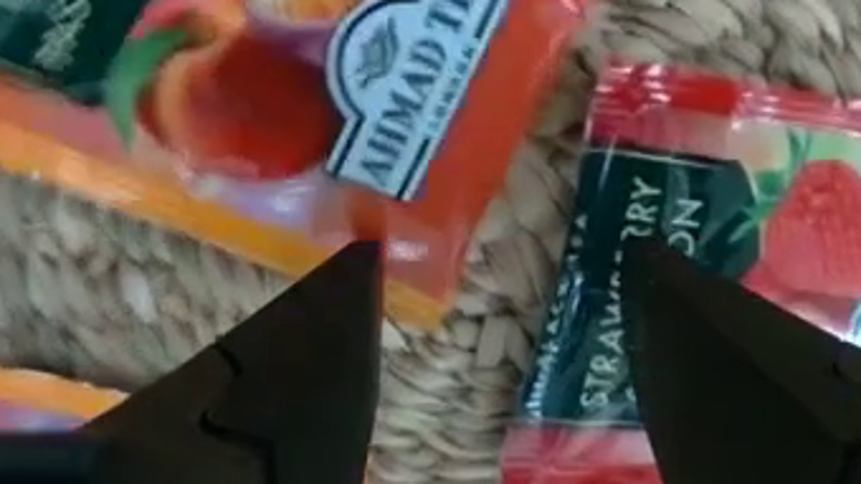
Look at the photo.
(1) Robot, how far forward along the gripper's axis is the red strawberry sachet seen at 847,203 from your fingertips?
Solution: The red strawberry sachet seen at 847,203: 0.010 m.
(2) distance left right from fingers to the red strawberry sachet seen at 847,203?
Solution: 0.049 m right to line up with the red strawberry sachet seen at 847,203.
